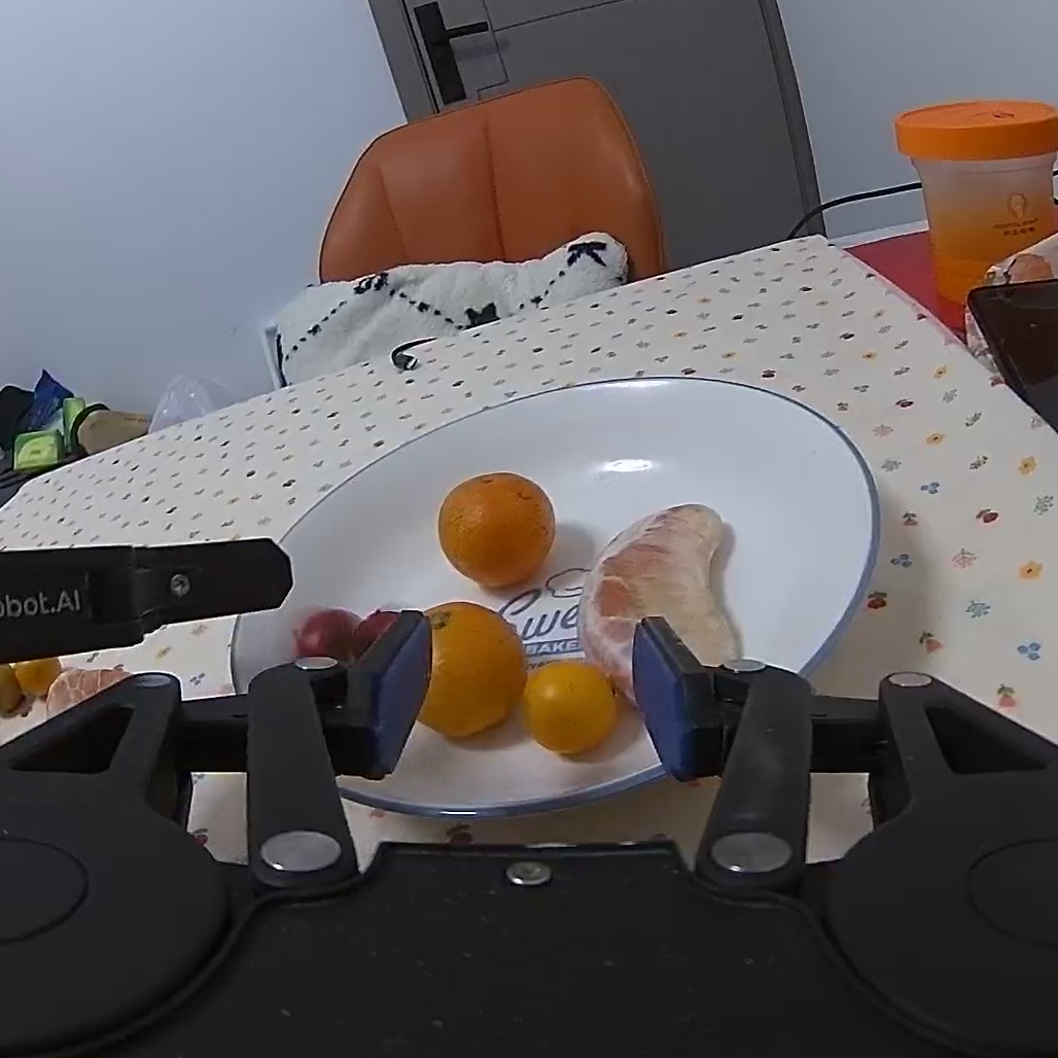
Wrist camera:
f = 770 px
If this photo were printed on thin paper and viewed through the back against a light, would the small orange at 497,526 appear to the right or left of the peeled segment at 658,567?
A: left
B: right
B
If the small orange at 497,526 were nudged slightly leftward in the image, would it get farther sideways from the peeled segment?
A: no
B: yes
B
